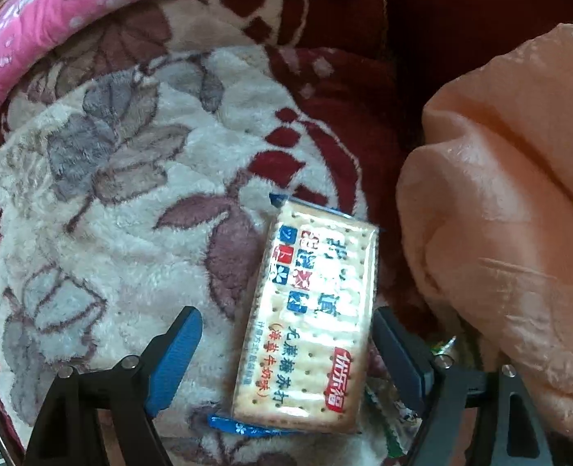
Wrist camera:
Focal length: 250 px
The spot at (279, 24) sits 0.167 meters from the camera.
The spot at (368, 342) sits 0.103 meters from the camera.
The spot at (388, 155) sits 0.179 meters from the camera.
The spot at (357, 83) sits 0.188 meters from the camera.
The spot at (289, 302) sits 0.106 meters from the camera.
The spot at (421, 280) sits 0.131 meters from the camera.
